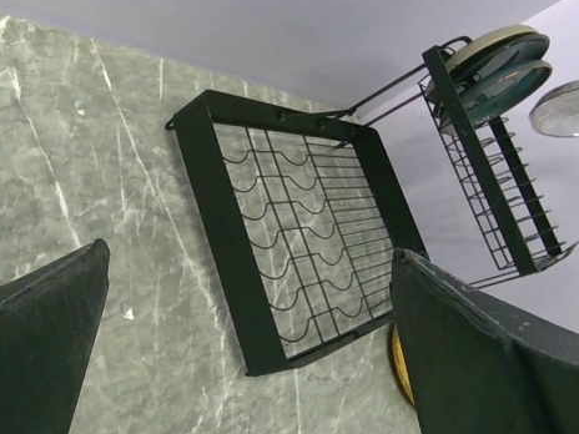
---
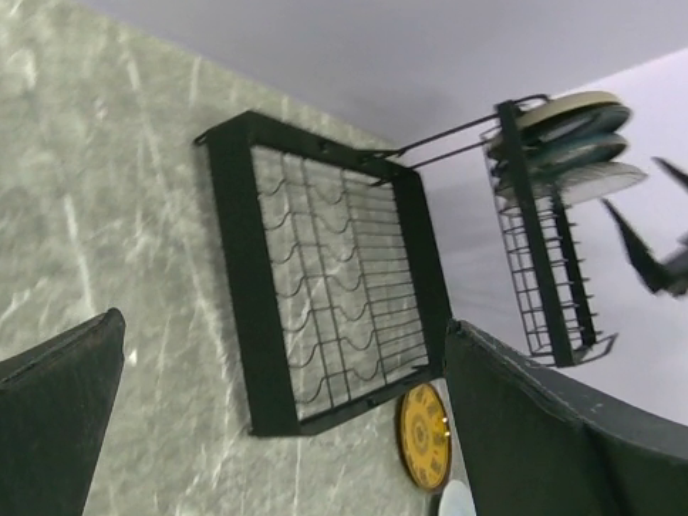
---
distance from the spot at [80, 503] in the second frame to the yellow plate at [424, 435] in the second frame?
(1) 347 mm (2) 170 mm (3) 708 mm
3
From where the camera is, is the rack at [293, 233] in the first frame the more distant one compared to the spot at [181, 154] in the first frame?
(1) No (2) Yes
2
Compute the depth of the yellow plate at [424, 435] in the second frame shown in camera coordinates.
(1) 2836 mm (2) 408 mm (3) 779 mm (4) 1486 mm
3
